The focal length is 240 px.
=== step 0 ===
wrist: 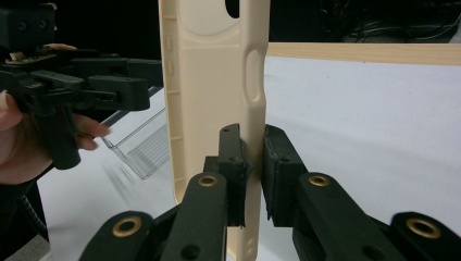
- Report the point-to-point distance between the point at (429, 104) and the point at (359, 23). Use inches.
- Approximately 71.7 inches
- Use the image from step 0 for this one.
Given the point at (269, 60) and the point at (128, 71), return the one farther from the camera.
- The point at (269, 60)
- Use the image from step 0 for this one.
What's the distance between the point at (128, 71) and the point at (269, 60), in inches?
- Approximately 13.5 inches
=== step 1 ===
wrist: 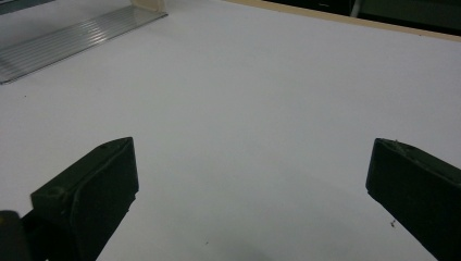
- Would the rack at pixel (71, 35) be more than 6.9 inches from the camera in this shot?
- Yes
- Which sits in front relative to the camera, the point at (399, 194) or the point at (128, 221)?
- The point at (399, 194)
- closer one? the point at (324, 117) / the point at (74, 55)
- The point at (324, 117)
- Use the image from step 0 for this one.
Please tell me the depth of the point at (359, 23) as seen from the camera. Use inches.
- Approximately 68.8 inches
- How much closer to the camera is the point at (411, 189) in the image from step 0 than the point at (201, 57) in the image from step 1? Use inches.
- 3.2 inches
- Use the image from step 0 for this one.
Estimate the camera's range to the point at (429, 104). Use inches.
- Approximately 10.5 inches
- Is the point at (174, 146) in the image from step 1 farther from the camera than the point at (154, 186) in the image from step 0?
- No
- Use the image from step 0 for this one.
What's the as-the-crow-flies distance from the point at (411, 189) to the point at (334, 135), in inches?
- Approximately 3.8 inches
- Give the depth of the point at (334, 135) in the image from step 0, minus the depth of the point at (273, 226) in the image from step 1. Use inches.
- 5.6 inches
